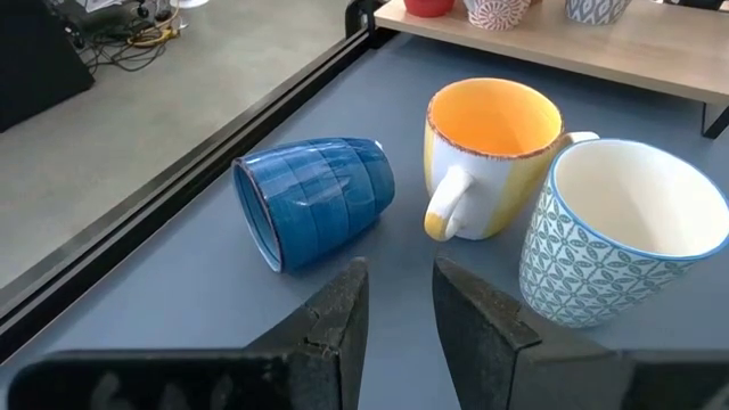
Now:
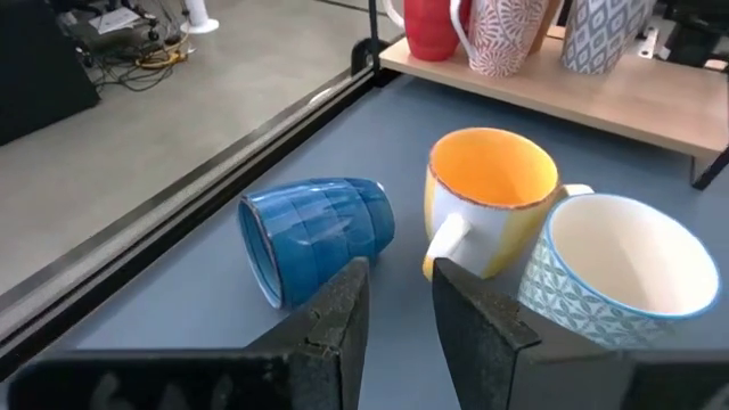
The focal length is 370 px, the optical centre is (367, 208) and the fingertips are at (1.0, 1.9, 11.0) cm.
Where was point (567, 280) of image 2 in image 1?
[573, 227]
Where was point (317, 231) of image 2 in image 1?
[315, 192]
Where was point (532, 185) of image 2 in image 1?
[535, 133]
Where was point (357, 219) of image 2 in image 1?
[355, 179]
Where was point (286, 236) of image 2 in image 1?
[283, 198]
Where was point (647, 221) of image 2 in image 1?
[656, 164]
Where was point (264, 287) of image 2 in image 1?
[264, 251]
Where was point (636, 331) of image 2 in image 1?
[644, 276]
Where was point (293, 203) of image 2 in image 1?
[289, 164]
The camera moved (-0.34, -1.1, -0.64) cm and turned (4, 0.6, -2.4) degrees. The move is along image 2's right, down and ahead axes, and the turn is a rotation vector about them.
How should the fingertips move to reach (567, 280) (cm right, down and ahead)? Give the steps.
In image 1: (573, 227)
Lens distortion: small
Without the rotation = (573, 227) rotated by (-4, -0.6, 2.4) degrees = (568, 261)
Parallax in y = 261 − 280 = -19 px
Pixels from centre = 261 − 208 = 53 px
Depth = (focal length × move down − pixels from centre × move ahead) ÷ parallax = (370 × (-1.1) − 53 × (-0.64)) ÷ (-19) = (-407 − (-33.92)) ÷ (-19) = -373.08 ÷ (-19) = 19.6 cm
Right of the camera = (x − centre x) × depth ÷ focal length = (567 − 367) × 19.6 ÷ 370 = 10.6 cm
Down from the camera = (y − centre y) × depth ÷ focal length = (280 − 208) × 19.6 ÷ 370 = 3.8 cm
From the fingertips = (right, down, depth) − fingertips = (10.6, 3.8, 19.6) − (1.0, 1.9, 11.0) = (9.6, 1.9, 8.6) cm
Would the fingertips close on that exact spot? no
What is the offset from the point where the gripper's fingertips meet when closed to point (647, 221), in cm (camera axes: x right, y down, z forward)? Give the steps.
In image 1: (656, 164)
Lens distortion: small
Without the rotation = (656, 164) rotated by (-4, -0.6, 2.4) degrees = (650, 202)
Parallax in y = 202 − 221 = -19 px
Pixels from centre = 202 − 208 = -6 px
Depth = (focal length × move down − pixels from centre × move ahead) ÷ parallax = (370 × (-1.1) − (-6) × (-0.64)) ÷ (-19) = (-407 − 3.84) ÷ (-19) = -410.84 ÷ (-19) = 21.6 cm
Right of the camera ≈ 16.6 cm
Down from the camera ≈ 0.8 cm
From the fingertips = (right, down, depth) − fingertips = (16.6, 0.8, 21.6) − (1.0, 1.9, 11.0) = (15.6, -1.1, 10.6) cm
Would the fingertips close on that exact spot? no
